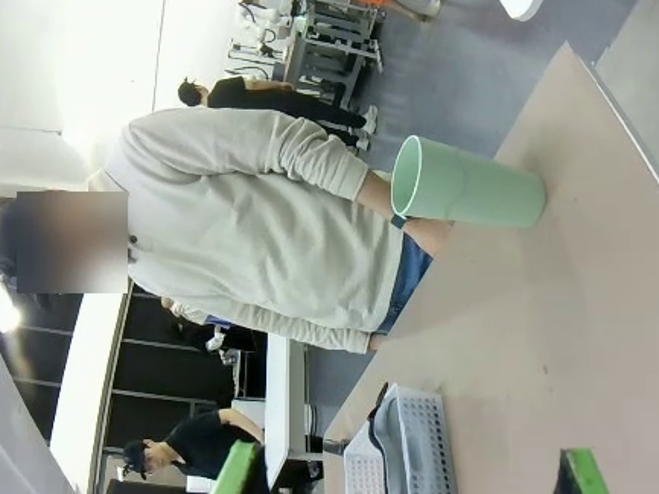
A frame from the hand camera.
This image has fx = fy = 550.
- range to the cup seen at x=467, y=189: 0.555 m
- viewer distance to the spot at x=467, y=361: 0.703 m
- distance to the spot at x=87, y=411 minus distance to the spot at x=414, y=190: 5.017 m
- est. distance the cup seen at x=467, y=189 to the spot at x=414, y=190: 0.059 m
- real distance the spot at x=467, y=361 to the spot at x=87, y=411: 5.897 m
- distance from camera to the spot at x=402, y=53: 4.278 m
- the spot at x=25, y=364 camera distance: 5.504 m
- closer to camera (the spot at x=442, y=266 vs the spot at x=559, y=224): the spot at x=559, y=224
